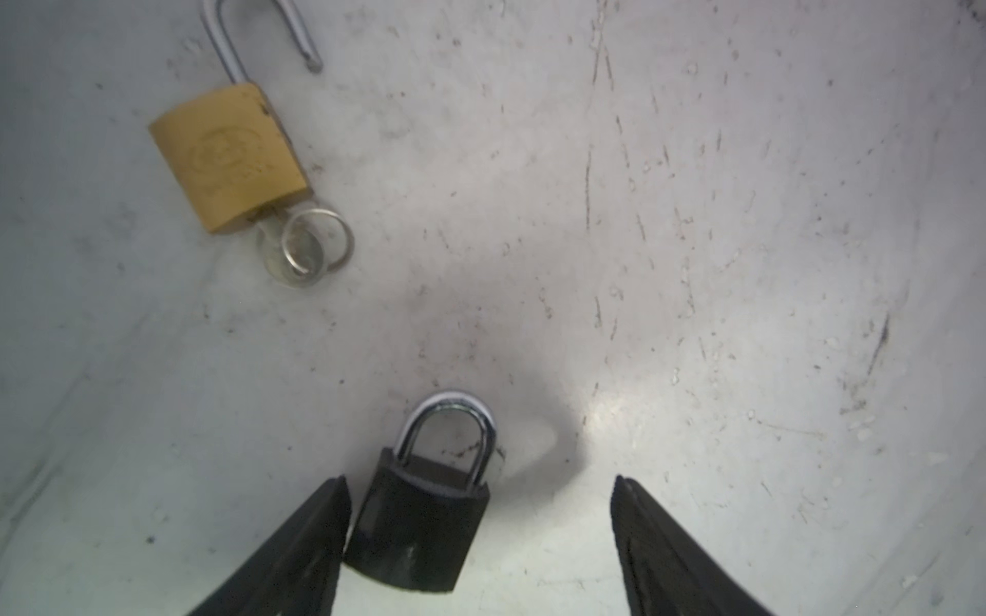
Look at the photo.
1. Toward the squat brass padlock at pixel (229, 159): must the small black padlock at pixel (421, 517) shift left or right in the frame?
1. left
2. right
1
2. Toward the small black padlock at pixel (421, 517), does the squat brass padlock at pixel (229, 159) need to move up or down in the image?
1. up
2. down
2
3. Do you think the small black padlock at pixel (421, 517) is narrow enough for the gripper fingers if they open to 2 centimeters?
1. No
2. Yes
1
